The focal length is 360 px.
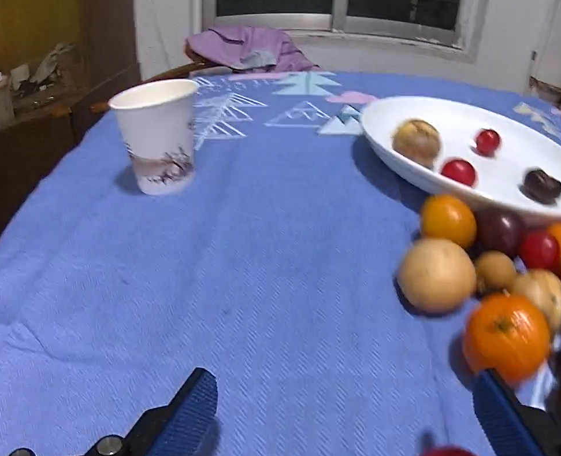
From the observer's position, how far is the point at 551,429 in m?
0.056

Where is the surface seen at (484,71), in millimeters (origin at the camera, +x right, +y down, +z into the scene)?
(848, -729, 1274)

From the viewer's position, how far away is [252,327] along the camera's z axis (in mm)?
181

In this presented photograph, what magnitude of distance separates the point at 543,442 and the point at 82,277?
0.821 feet

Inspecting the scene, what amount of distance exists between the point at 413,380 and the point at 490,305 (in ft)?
0.172

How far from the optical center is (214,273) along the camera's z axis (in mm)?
214

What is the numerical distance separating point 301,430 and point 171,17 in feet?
4.884

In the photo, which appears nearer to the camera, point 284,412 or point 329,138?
point 284,412

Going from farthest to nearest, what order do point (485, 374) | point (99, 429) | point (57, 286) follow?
1. point (57, 286)
2. point (99, 429)
3. point (485, 374)

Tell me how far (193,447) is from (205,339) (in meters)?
0.087

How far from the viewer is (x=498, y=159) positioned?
0.336 m

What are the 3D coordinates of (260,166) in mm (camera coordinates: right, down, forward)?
(-19, -57, 323)

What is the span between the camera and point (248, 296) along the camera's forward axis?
0.650ft

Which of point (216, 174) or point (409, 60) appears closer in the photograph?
point (216, 174)

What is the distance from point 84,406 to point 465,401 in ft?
0.622

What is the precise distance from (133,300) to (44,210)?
0.167 metres

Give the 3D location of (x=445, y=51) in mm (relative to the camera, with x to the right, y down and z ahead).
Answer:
(652, -781, 1260)

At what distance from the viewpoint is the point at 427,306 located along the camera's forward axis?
0.177m

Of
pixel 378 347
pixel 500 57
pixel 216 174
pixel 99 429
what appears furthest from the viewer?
pixel 500 57

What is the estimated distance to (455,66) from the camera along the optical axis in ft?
4.209

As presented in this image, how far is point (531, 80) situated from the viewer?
48.76 inches

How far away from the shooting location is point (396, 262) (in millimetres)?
218
